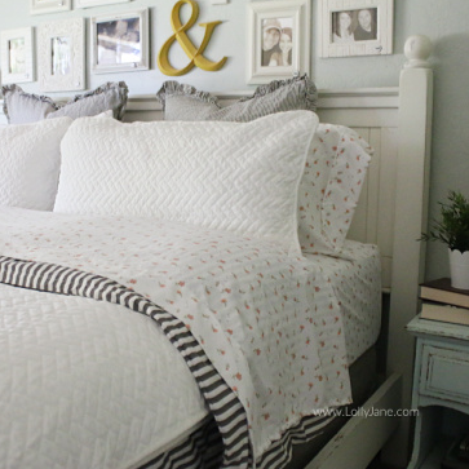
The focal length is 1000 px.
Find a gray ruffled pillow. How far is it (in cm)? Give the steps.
Location: (240, 109)
Edges: (162, 106), (317, 96)
Span in the image = sqrt((317 - 162)^2 + (106 - 96)^2) = 155 px
Physical span ≈ 58.5 cm
Depth = focal length * physical span / span in the image = 1000 * 58.5 / 155 = 377.4 cm
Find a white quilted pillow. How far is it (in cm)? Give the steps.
Location: (191, 171)
Edges: (62, 168), (300, 176)
Span in the image = sqrt((300 - 62)^2 + (176 - 168)^2) = 238 px
Physical span ≈ 78.5 cm
Depth = focal length * physical span / span in the image = 1000 * 78.5 / 238 = 329.8 cm
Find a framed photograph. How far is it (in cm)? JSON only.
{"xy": [278, 39], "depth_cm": 394.3}
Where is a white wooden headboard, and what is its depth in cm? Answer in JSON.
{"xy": [381, 186], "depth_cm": 364.8}
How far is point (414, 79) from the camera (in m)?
3.508
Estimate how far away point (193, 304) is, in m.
2.618
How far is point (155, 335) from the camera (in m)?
2.527
